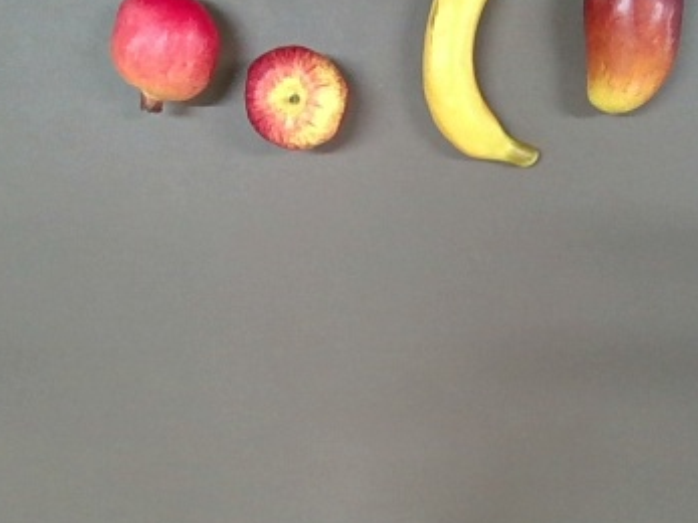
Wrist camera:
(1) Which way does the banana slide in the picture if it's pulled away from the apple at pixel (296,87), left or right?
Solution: right
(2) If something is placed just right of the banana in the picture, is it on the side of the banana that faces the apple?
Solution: no
